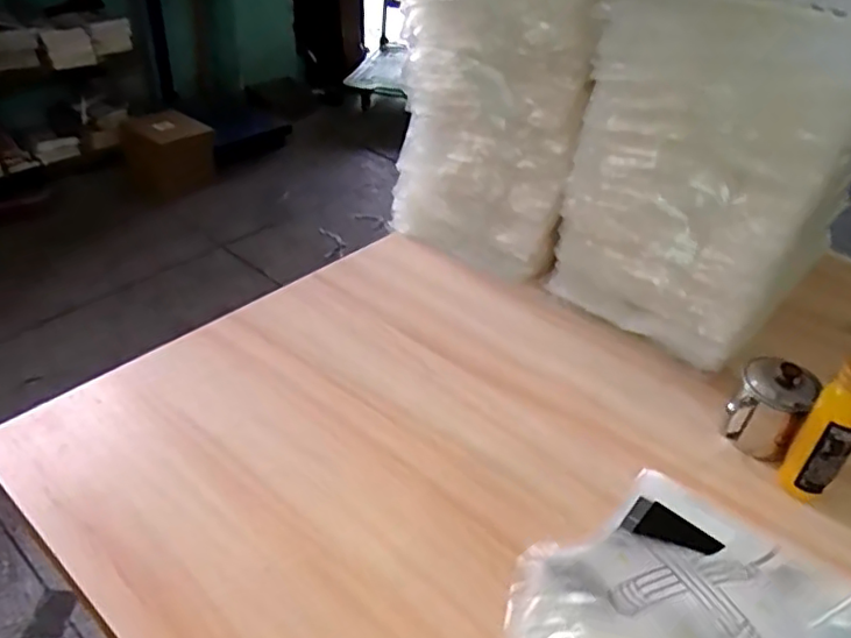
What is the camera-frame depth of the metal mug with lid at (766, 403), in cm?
78.3
